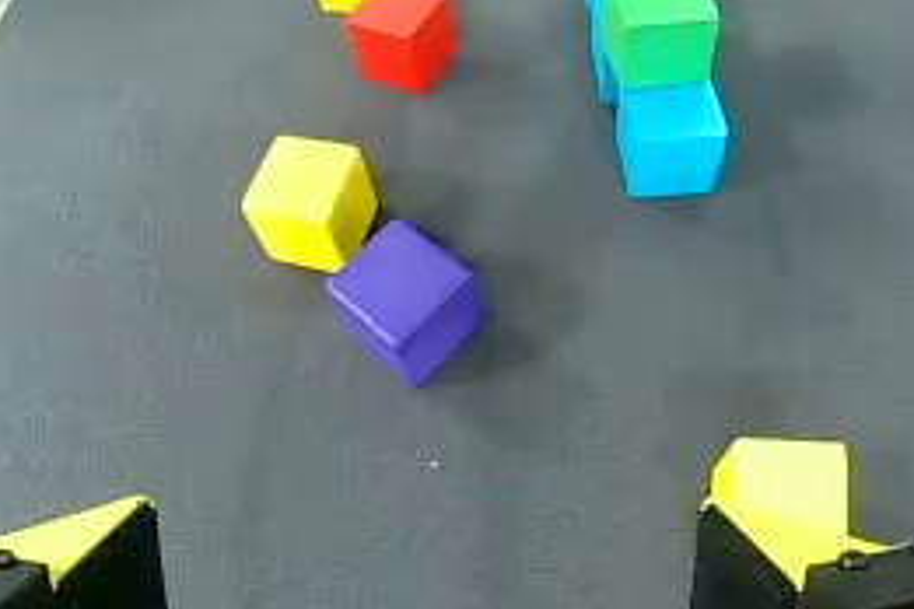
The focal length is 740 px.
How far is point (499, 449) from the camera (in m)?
0.20
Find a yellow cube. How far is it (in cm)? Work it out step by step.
Position in the image: (309, 204)
Endpoints: (295, 264), (324, 141)
Span in the image = sqrt((324 - 295)^2 + (264 - 141)^2) = 126 px
Real span: about 4.0 cm
Depth = focal length * real span / span in the image = 740 * 4.0 / 126 = 23.5 cm
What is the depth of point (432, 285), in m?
0.20
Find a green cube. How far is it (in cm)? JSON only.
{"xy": [660, 15], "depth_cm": 20.4}
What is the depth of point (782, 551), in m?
0.08
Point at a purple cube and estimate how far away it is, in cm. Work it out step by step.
Position in the image: (404, 292)
Endpoints: (366, 340), (450, 256)
Span in the image = sqrt((450 - 366)^2 + (340 - 256)^2) = 119 px
Real span: about 3.2 cm
Depth = focal length * real span / span in the image = 740 * 3.2 / 119 = 19.9 cm
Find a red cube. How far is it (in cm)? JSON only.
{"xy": [404, 29], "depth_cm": 25.7}
